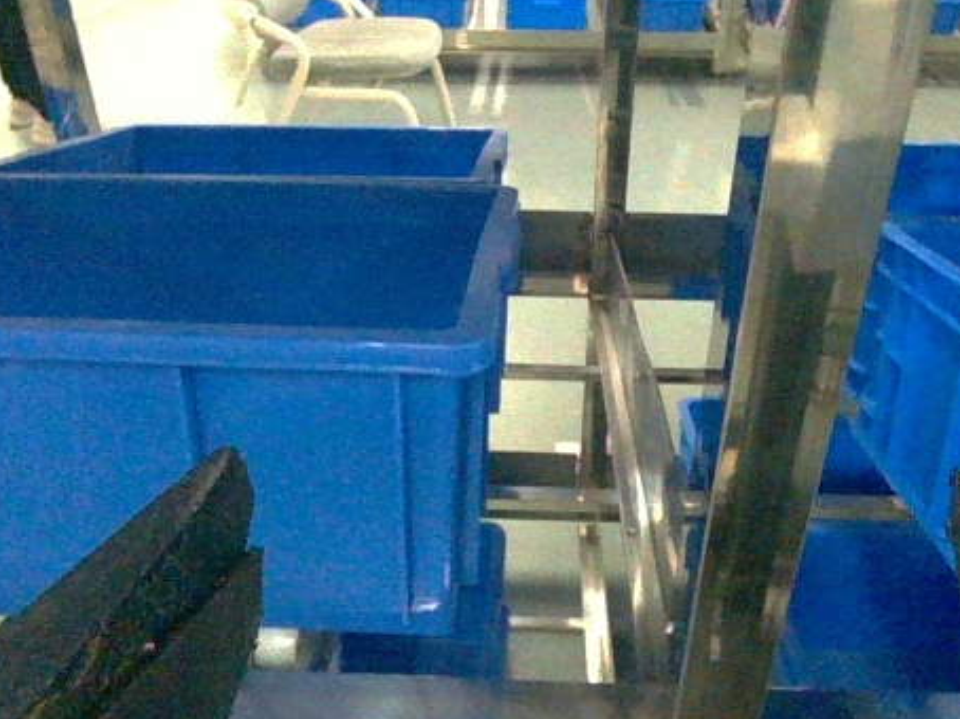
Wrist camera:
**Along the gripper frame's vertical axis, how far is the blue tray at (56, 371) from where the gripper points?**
down 161 mm

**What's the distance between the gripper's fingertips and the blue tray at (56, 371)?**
367 mm

